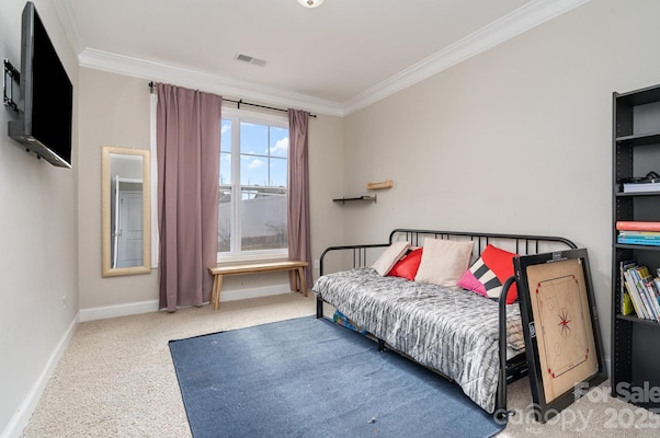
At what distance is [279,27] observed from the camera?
2.77 metres

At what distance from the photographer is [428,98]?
3401mm

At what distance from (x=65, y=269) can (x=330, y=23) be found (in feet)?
9.59

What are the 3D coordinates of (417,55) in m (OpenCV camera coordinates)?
(0.87, -1.63, 3.22)

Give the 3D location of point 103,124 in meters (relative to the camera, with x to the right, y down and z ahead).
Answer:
(-2.27, -0.95, 3.33)

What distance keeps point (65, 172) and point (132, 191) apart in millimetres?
766

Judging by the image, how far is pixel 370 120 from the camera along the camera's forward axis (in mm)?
4281

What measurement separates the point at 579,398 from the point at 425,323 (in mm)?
900

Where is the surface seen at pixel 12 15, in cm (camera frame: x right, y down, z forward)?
(-152, -98, 159)

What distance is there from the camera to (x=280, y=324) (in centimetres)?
311

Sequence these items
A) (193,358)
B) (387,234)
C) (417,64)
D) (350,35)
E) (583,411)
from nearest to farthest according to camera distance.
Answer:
(583,411), (193,358), (350,35), (417,64), (387,234)

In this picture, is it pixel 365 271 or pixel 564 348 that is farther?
pixel 365 271

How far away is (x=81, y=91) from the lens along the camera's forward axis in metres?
3.22

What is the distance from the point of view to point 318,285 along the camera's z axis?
3222mm

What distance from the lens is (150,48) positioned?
10.4 ft

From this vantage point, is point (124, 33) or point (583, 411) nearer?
point (583, 411)

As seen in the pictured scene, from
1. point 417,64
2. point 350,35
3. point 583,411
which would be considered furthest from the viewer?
point 417,64

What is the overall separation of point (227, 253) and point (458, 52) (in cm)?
331

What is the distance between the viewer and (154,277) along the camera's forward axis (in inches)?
141

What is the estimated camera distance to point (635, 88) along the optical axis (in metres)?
1.95

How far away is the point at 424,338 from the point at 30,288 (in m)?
2.27

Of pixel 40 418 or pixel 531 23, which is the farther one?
pixel 531 23

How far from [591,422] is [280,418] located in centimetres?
156
